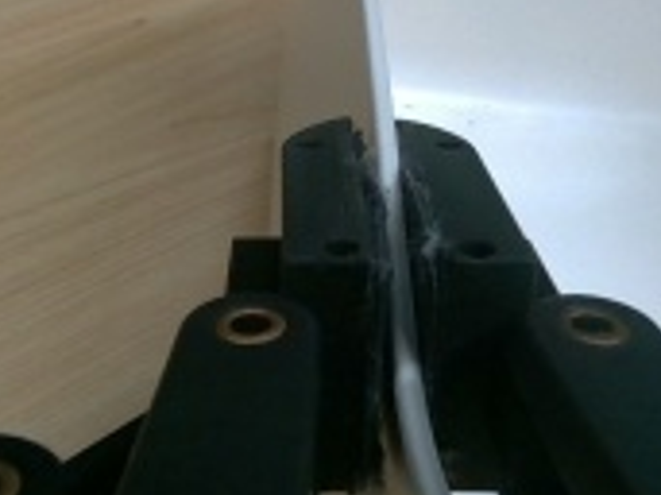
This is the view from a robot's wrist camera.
Operator: Estimate how far from the lens the point at x=504, y=469 is.
Robot: roughly 0.08 metres
Operator: What distance is the point at x=376, y=388 from the camera at?
Robot: roughly 0.08 metres
Operator: At what distance from the camera does the point at x=539, y=338 appear?
Robot: roughly 0.07 metres
Operator: What's the distance from my viewpoint to the point at x=287, y=415?
Robot: roughly 0.06 metres
